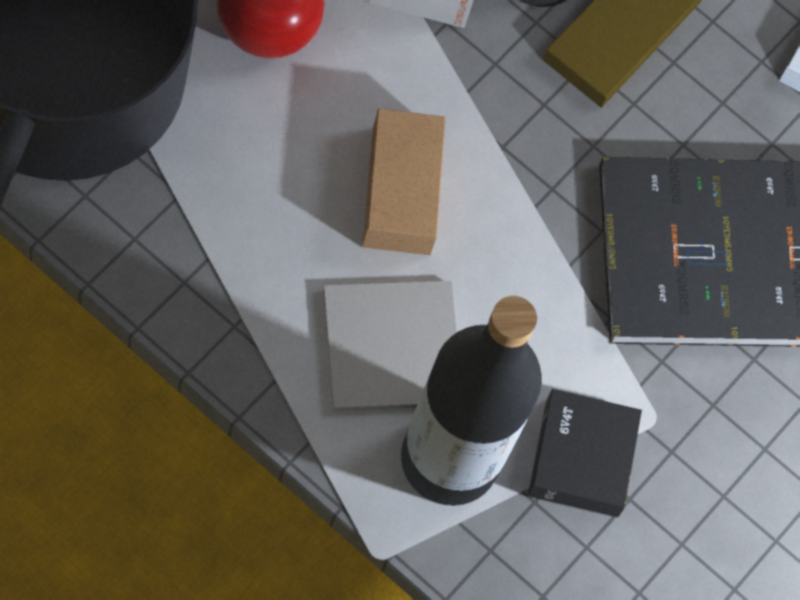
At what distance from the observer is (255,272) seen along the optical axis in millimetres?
2089

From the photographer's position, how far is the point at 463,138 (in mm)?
2152

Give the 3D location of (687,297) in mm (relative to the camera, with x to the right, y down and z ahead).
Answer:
(223, -2, 2108)

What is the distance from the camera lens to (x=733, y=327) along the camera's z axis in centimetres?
210.3

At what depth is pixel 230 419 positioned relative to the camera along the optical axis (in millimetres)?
2046

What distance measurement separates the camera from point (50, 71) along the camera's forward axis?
2125mm

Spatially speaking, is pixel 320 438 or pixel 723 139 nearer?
pixel 320 438

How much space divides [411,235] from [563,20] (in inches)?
9.85

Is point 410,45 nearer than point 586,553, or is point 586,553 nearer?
point 586,553

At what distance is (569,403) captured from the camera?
205.4 cm

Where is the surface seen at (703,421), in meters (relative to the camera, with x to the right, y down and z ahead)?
(0.234, 0.094, 2.092)

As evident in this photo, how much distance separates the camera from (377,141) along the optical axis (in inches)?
82.68

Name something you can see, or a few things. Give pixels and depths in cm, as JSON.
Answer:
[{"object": "bottle", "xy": [473, 406], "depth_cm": 185.6}]

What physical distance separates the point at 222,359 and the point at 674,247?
0.364m

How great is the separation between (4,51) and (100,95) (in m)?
0.083

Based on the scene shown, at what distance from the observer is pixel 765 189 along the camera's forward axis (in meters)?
2.150

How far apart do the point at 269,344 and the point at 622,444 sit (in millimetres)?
278
